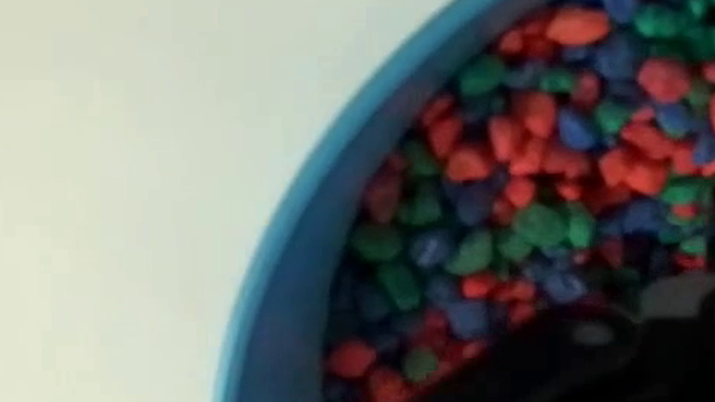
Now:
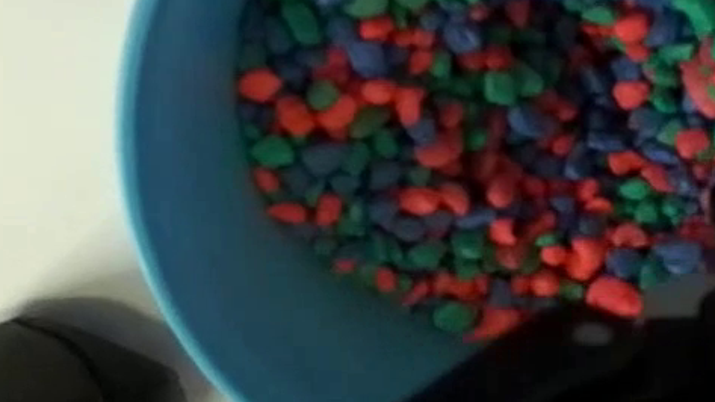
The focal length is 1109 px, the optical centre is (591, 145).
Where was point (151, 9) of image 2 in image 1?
[259, 292]
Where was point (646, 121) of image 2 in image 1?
out of view
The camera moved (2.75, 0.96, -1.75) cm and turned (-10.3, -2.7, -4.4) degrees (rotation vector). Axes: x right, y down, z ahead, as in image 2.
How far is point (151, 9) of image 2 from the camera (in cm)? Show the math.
Match in image 1: (259, 292)
Lens distortion: small
Without the rotation = (259, 292) rotated by (10.3, 2.7, 4.4) degrees = (314, 68)
Shift in x = 314 − 151 = 163 px
Pixels from centre = 314 − 591 = -277 px
Depth = (focal length × move right − pixels from centre × move ahead) / shift = (1109 × 2.75 − (-277) × (-1.75)) / 163 = (3049.75 − 484.75) / 163 = 2565 / 163 = 15.7 cm
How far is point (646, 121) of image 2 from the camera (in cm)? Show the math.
Match in image 1: out of view, so can't triangulate
Depth ≈ 22.4 cm
